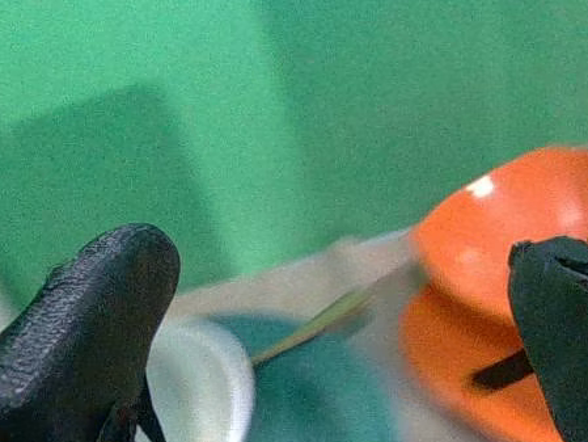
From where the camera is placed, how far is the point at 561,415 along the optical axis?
0.08m

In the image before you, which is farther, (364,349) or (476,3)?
(476,3)

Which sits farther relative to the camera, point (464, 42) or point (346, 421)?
point (464, 42)

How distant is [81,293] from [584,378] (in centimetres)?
7.2

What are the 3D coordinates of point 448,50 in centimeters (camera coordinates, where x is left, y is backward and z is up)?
(-11.7, -39.9, 12.9)

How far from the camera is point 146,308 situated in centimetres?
8.8

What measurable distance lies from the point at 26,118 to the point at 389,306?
29.7cm

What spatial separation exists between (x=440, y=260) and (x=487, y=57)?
18.8cm

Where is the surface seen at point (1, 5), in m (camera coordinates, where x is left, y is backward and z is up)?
(0.200, -0.362, 0.147)

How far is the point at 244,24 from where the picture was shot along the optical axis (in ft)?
1.25

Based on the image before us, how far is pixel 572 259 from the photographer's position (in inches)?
3.33

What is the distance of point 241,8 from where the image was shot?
376mm

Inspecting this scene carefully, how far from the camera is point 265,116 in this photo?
16.06 inches

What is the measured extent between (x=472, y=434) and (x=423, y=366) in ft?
0.14

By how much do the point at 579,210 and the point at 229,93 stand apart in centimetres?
25.9

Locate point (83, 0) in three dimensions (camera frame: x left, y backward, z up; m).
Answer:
(0.146, -0.365, 0.152)

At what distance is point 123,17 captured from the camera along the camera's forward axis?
1.219 ft

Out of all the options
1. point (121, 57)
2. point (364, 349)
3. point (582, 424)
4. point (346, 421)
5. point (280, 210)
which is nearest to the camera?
point (582, 424)

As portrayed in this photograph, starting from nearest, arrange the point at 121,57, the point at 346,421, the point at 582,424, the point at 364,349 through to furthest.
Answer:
1. the point at 582,424
2. the point at 346,421
3. the point at 364,349
4. the point at 121,57

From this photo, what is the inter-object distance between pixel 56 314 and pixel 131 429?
25mm

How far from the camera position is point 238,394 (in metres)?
0.24

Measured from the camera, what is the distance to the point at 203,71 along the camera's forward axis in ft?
1.28

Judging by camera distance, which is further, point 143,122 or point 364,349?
point 143,122
